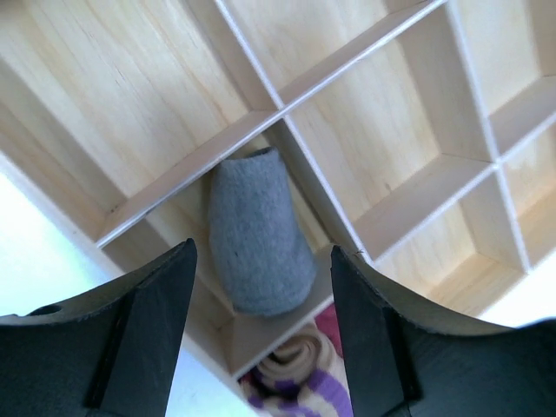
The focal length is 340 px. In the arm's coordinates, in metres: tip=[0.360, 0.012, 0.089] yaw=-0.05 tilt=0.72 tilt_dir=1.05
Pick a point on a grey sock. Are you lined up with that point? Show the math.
Grey sock: pixel (258, 233)
Spot straight below the gripper: (249, 236)
Offset right in the picture ≈ 0.004 m
Offset up in the picture ≈ 0.002 m
Picture right, in the arm's axes = (cos(yaw), sin(yaw)) = (cos(-0.05), sin(-0.05)) = (0.999, -0.050)
Picture up, in the arm's axes = (-sin(yaw), cos(yaw)) = (0.050, 0.999)
Move = offset right · picture right + offset up · picture up = 0.004 · (0.999, -0.050) + 0.002 · (0.050, 0.999) = (0.004, 0.002) m
Goal = tip + move = (0.360, 0.012) + (0.004, 0.002) = (0.364, 0.014) m
Length of the move = √(0.004² + 0.002²) = 0.004 m
Lined up (within 0.02 m)? 0.004 < 0.02, so yes
